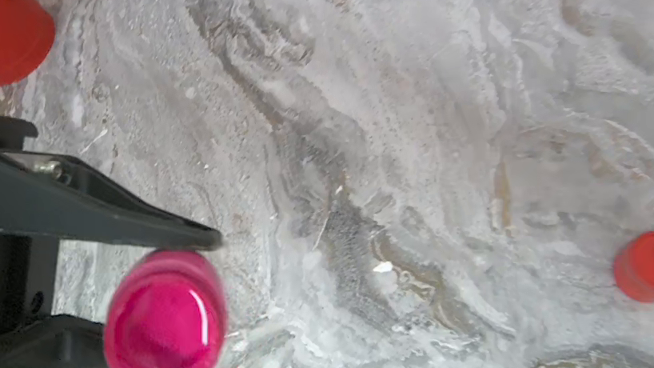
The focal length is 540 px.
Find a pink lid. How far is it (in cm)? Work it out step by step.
Position in the image: (165, 326)
Edges: (110, 310), (222, 339)
Apparent size = √((222 − 110)² + (339 − 310)²) = 116 px
Physical size ≈ 3.2 cm
Distance from the camera = focal length × physical size ÷ apparent size = 540 × 3.2 ÷ 116 = 14.9 cm
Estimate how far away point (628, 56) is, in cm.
39.7
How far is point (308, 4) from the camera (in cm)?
49.5
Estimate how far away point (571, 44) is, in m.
0.412
